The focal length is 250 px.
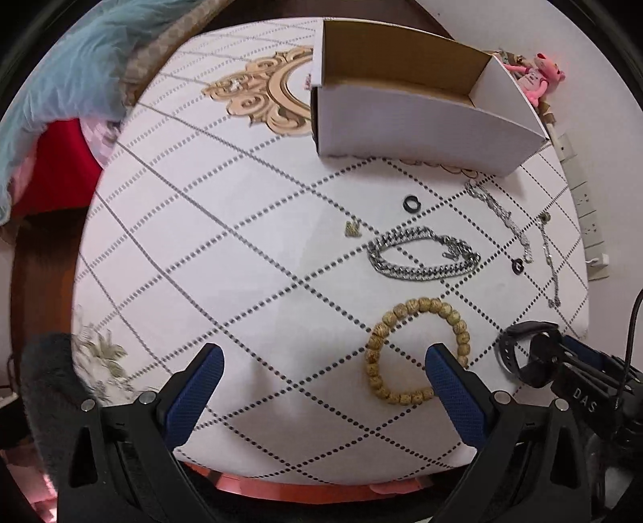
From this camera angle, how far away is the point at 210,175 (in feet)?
0.563

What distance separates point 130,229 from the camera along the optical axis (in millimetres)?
164

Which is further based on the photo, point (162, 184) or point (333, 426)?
point (162, 184)

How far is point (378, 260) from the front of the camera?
0.159 meters

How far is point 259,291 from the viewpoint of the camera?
0.156 metres

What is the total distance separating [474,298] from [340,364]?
0.107m

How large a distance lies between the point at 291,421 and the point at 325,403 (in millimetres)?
27

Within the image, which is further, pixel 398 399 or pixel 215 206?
pixel 215 206

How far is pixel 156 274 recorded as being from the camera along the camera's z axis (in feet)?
0.517

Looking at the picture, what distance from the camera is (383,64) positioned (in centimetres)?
17.2

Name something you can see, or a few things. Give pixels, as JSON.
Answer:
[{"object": "round wooden bead bracelet", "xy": [418, 348]}]

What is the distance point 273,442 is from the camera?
0.138 metres

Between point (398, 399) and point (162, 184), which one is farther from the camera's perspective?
point (162, 184)

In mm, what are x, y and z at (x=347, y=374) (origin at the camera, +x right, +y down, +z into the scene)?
(16, 64, 148)

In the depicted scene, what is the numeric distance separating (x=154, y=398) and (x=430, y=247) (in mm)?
178

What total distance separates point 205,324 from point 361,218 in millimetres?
130

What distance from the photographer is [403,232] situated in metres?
0.163

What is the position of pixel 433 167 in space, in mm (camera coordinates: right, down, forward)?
(90, -86, 174)
